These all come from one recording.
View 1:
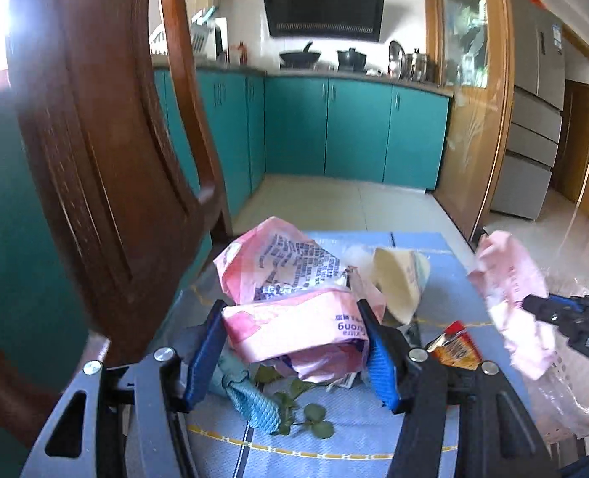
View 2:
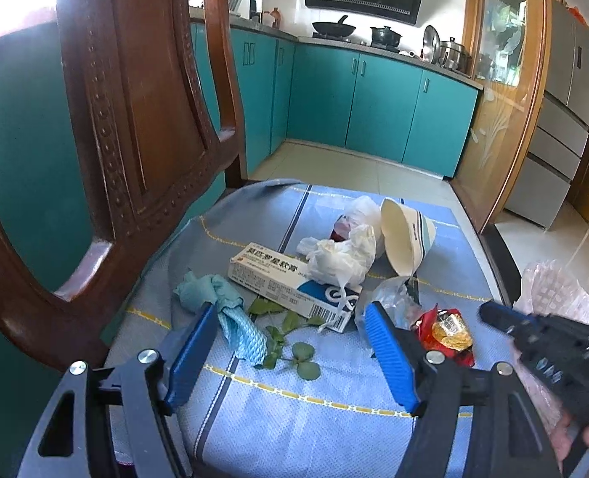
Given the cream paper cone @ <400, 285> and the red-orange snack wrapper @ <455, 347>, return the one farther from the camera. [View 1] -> the cream paper cone
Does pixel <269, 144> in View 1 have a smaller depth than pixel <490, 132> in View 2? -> no
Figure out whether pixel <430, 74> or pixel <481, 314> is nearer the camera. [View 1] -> pixel <481, 314>
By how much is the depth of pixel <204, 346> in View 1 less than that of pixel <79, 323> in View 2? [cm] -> 4.2 cm
